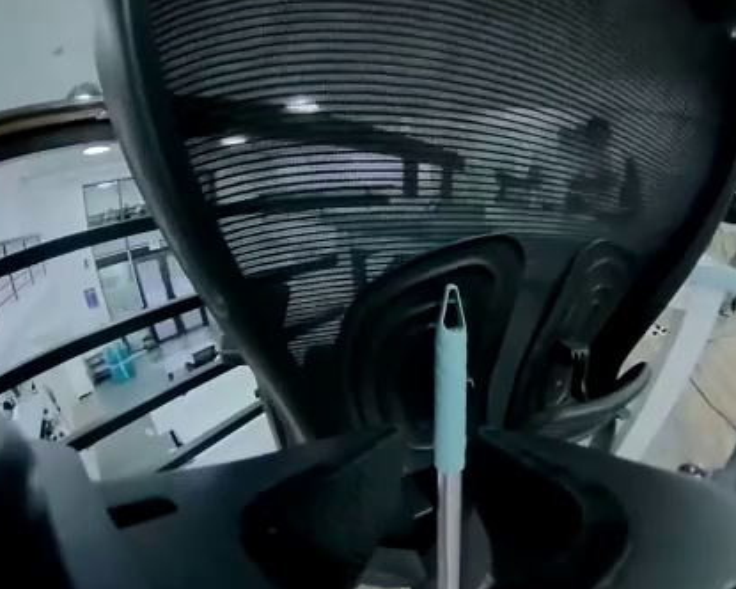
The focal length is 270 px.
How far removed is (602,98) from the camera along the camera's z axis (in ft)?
0.31

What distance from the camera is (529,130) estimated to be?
0.11 meters

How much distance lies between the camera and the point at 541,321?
0.652ft

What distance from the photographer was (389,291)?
0.497ft

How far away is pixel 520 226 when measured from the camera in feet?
0.47

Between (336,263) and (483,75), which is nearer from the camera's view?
(483,75)

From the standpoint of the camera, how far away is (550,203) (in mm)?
135

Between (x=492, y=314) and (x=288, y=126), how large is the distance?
165mm

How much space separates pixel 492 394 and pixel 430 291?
0.517 ft

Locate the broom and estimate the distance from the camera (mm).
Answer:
(449, 368), 94 mm

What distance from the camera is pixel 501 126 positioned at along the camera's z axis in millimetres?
106

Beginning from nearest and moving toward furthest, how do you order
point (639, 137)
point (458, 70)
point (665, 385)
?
point (458, 70) → point (639, 137) → point (665, 385)

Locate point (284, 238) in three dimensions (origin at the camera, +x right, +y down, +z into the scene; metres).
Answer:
(-0.039, -0.025, 0.124)

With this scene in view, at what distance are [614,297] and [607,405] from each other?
0.15m

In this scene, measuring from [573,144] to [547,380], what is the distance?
25.2cm

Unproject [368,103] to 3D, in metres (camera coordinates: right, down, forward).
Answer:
(-0.003, -0.076, 0.096)

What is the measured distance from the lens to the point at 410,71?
3.45 inches

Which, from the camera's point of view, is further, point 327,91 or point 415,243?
point 415,243
